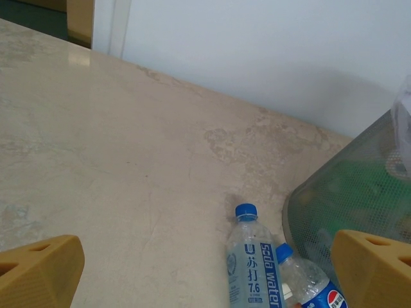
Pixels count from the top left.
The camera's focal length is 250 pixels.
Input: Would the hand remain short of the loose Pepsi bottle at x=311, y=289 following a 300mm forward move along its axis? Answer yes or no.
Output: no
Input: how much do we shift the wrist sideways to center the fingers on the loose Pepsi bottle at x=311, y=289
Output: right by 142mm
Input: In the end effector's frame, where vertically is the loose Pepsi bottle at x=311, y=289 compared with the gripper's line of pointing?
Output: down by 235mm
